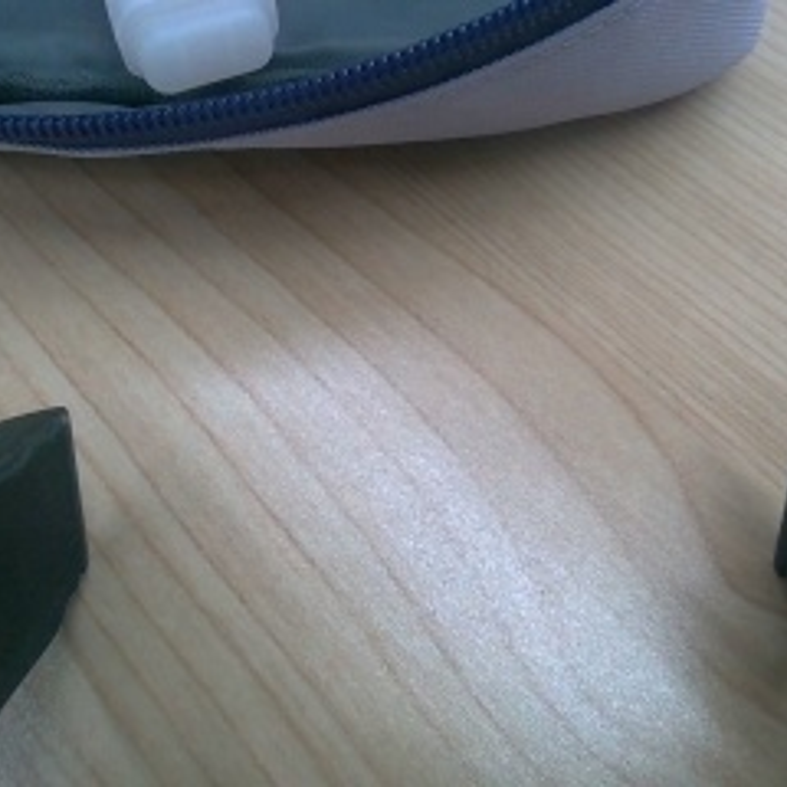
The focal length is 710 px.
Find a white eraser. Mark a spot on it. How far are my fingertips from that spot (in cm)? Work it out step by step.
Where the fingertips would meet: at (421, 447), depth ≈ 11.2 cm
White eraser: at (191, 40), depth ≈ 10.5 cm
Ahead = object depth − fingertip depth = 10.5 − 11.2 = -0.7 cm
Right of the fingertips ≈ -3.5 cm
Down from the fingertips ≈ -6.1 cm
Straight-line distance = √(ahead² + right² + down²) = √((-0.7)² + (-3.5)² + (-6.1)²) = 7.1 cm
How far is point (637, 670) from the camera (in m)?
0.09
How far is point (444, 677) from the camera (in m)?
0.09
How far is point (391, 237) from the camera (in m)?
0.12
